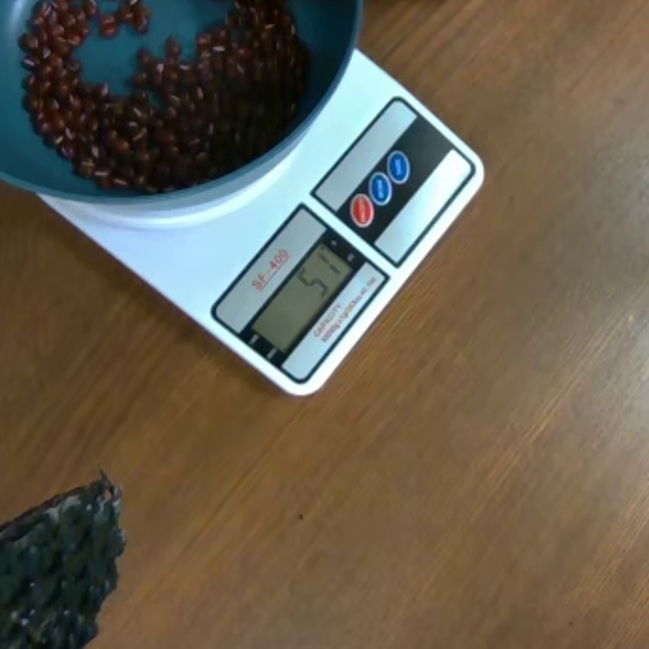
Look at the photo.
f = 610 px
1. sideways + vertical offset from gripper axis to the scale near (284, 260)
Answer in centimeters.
It's 6.0 centimeters to the left and 3.3 centimeters down.
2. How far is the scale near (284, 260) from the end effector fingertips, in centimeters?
21.1 centimeters, roughly.
